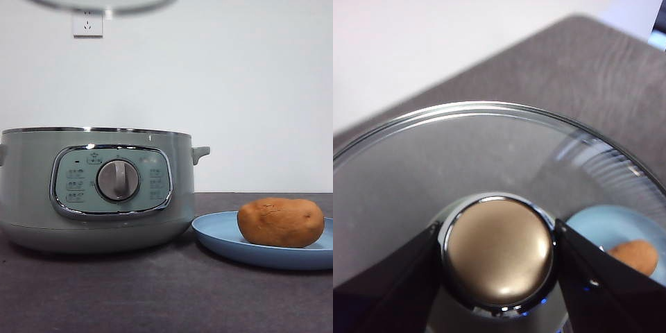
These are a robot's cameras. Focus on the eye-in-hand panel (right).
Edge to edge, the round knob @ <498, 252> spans 0.039 m.
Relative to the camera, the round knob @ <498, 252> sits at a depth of 0.101 m.
